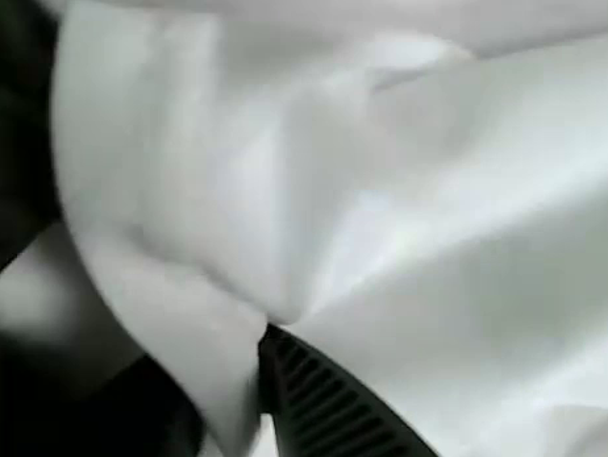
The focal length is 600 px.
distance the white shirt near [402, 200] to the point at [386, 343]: 40 mm
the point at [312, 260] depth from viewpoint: 147 mm
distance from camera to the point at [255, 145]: 135 mm
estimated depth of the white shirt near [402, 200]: 146 mm
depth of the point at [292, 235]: 145 mm
